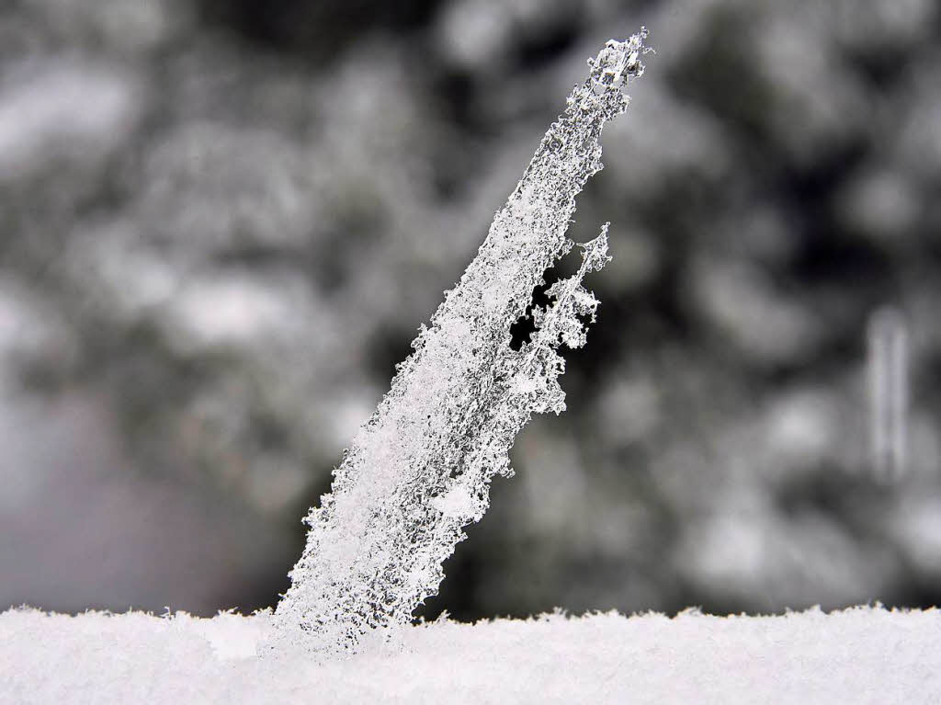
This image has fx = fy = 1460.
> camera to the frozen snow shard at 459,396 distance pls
23.9 centimeters.
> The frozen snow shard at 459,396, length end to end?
11.5 centimeters.
